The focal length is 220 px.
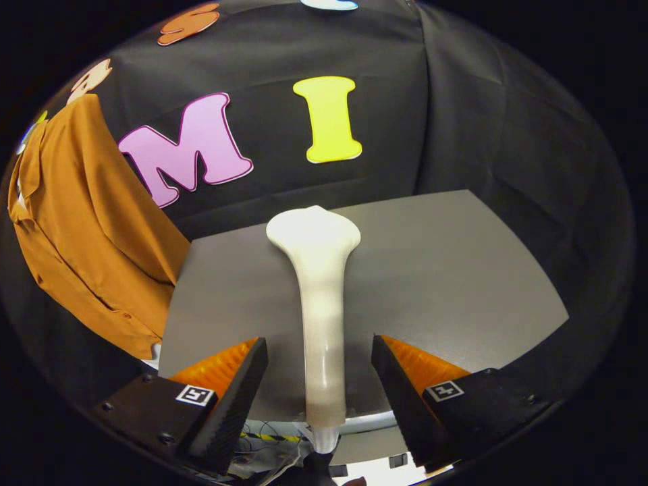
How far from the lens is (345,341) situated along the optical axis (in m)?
0.185

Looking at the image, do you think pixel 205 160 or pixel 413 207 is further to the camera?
pixel 205 160

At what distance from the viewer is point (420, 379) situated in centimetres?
8.0

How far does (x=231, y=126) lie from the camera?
0.464m

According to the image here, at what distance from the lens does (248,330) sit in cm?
20.5

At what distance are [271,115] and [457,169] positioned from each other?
569 mm

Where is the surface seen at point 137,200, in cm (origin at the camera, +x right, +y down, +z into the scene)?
(-23.9, -6.6, 20.3)

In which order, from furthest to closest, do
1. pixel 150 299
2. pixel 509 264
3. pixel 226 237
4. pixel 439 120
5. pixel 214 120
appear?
1. pixel 439 120
2. pixel 214 120
3. pixel 226 237
4. pixel 150 299
5. pixel 509 264

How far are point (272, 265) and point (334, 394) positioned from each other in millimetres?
184

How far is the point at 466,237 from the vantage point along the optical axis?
251 millimetres

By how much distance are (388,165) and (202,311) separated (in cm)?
68.9

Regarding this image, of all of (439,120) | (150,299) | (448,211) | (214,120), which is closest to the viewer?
(150,299)

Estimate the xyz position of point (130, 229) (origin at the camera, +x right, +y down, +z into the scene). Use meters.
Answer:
(-0.246, -0.023, 0.201)

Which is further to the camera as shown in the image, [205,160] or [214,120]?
[205,160]

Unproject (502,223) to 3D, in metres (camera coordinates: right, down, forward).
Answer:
(0.273, -0.038, 0.255)

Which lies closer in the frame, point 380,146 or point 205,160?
point 205,160

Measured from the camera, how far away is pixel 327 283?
0.661 ft

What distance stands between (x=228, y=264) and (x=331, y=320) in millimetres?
175

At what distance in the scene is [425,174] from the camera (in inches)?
26.67

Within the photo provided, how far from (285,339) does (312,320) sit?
0.044 metres

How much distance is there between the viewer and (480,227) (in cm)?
25.9

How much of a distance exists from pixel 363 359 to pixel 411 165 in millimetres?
721

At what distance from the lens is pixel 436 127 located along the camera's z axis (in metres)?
0.522
